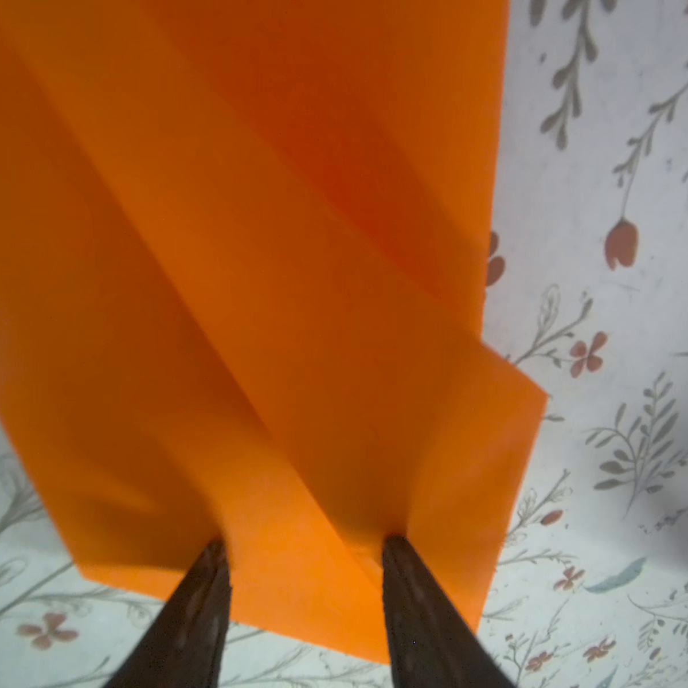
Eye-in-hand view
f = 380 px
Measured from the camera, the orange sheet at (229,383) is 7.6 cm away.
To center on the orange sheet, the arm must translate left.
In the camera picture, the vertical way to aim at the orange sheet is up.
